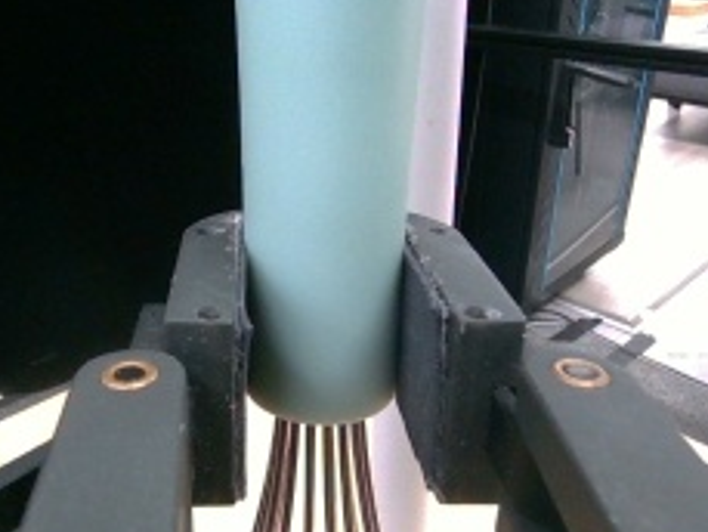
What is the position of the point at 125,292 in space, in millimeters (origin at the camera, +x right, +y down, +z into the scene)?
(-471, 54, 1341)

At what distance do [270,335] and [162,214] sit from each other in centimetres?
130.2

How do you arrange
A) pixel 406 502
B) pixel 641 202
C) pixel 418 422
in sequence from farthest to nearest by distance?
pixel 641 202
pixel 406 502
pixel 418 422

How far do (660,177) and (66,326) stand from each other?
2.419m

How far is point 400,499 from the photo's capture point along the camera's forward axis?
0.215 m

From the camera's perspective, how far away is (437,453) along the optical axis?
0.082 metres

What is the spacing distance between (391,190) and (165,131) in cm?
126.1

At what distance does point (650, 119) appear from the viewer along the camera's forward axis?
3.557 metres

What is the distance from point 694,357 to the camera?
5.815ft

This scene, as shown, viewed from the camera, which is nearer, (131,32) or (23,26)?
(23,26)

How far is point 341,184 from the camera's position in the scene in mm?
83

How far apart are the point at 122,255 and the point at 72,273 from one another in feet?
0.342

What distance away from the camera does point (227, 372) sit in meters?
0.075

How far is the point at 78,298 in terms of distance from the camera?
1.276 m

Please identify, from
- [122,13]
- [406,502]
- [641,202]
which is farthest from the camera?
[641,202]

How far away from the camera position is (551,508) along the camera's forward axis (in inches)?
2.88

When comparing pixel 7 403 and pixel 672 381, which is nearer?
pixel 7 403

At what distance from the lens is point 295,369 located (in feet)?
0.301

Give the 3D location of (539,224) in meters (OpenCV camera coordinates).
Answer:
(0.438, -0.101, 1.668)

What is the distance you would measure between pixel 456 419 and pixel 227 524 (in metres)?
0.406

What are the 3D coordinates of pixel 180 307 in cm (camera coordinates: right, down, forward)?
(-2.0, 0.5, 7.6)

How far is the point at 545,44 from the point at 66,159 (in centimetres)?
86.4

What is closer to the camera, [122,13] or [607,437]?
[607,437]
